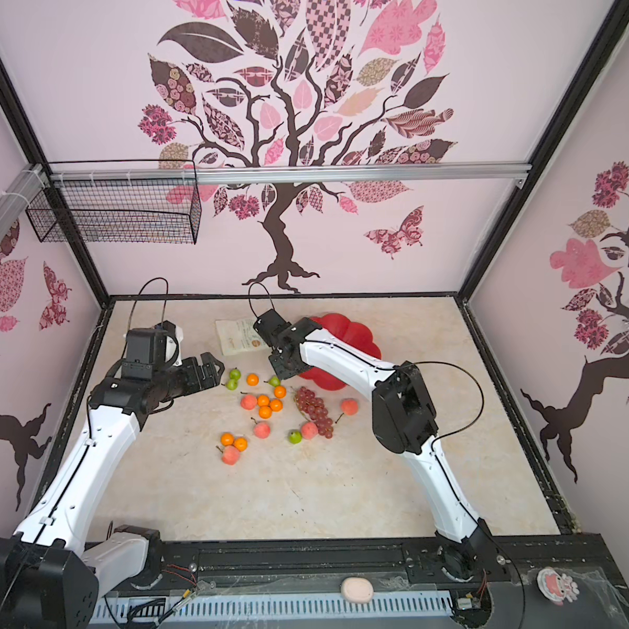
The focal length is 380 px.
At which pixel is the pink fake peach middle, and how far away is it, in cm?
(261, 430), 90.6 cm
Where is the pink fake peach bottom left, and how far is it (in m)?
(230, 455), 0.867 m
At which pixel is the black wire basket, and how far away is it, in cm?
(61, 216), 97.5 cm
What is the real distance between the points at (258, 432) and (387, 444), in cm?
36.6
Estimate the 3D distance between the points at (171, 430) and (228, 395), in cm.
16.8
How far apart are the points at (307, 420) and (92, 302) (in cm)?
77.9
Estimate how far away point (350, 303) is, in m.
1.224
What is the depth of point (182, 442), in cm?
92.4
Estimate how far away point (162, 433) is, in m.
0.939
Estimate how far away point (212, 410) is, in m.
0.982
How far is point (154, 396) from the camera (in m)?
0.580
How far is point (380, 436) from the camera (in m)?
0.635
